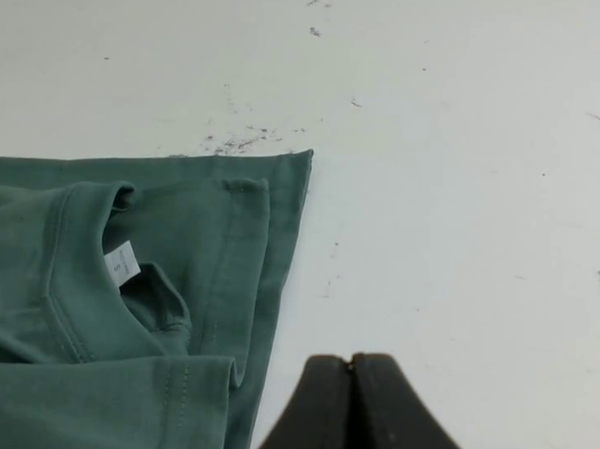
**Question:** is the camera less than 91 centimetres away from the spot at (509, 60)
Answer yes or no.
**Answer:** Yes.

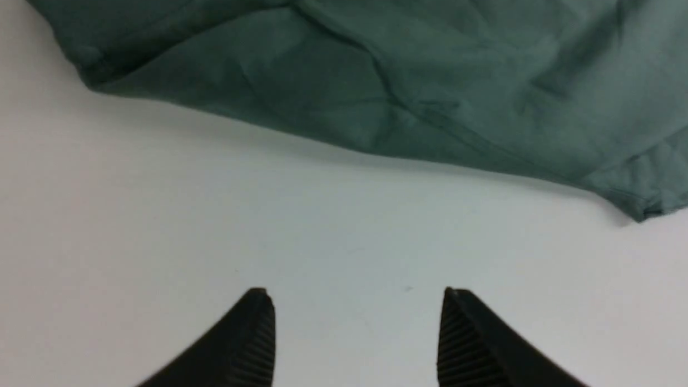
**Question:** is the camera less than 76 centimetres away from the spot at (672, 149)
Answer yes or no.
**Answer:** Yes.

